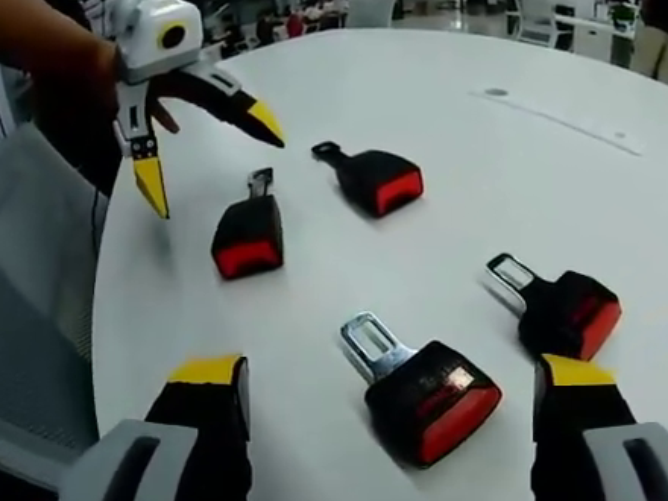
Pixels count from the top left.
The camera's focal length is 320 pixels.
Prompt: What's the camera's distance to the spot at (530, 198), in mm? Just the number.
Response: 239

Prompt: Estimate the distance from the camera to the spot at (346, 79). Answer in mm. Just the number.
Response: 603

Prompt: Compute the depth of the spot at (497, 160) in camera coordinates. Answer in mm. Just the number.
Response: 292

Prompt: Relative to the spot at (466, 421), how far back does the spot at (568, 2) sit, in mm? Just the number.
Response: 2471

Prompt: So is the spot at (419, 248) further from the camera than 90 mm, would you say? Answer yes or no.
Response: yes

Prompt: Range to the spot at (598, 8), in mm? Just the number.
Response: 2244

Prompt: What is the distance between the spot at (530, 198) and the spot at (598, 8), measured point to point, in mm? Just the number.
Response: 5095

